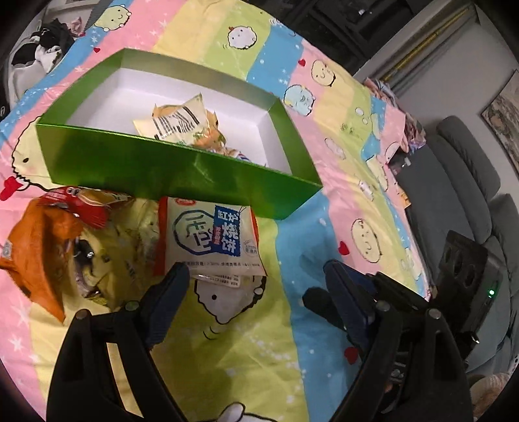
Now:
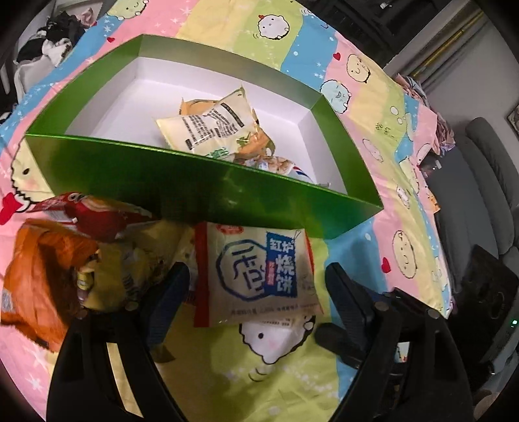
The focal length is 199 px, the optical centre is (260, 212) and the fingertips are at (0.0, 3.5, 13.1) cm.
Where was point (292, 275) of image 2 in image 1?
[236, 239]
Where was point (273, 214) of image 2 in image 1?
[224, 193]
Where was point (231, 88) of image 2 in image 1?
[192, 94]
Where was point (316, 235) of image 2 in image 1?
[267, 216]
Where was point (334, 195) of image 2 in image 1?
[271, 173]
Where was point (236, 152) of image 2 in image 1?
[192, 144]
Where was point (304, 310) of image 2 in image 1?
[246, 268]
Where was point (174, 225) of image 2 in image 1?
[143, 201]
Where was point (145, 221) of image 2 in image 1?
[122, 199]
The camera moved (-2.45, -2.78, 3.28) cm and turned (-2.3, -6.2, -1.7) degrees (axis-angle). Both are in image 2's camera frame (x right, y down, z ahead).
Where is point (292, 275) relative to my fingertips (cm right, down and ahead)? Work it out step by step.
Match in image 1: (236, 239)
Lens distortion: small
Corrected for the turn = (236, 239) rotated by (2.3, 6.2, 1.7) degrees = (257, 230)
Disparity in y = 230 - 275 = -45 px
Pixels from centre = 230 - 212 = 18 px
Depth = (focal length * move down - pixels from centre * move ahead) / disparity = (199 * (-2.78) - 18 * 3.28) / (-45) = (-553.22 - 59.04) / (-45) = -612.26 / (-45) = 13.6 cm
Right of the camera ≈ 2.3 cm
Down from the camera ≈ 4.5 cm
From the fingertips = (right, down, depth) - fingertips = (2.3, 4.5, 13.6) - (0.0, 3.5, 13.1) = (2.3, 1.0, 0.5) cm
Would the fingertips close on that exact spot? maybe
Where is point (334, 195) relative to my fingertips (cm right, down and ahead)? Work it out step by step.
Match in image 1: (271, 173)
Lens distortion: too large to triangulate
Depth ≈ 12.2 cm
Right of the camera ≈ 4.8 cm
Down from the camera ≈ -1.1 cm
From the fingertips = (right, down, depth) - fingertips = (4.8, -1.1, 12.2) - (0.0, 3.5, 13.1) = (4.8, -4.6, -0.9) cm
Would the fingertips close on that exact spot? no
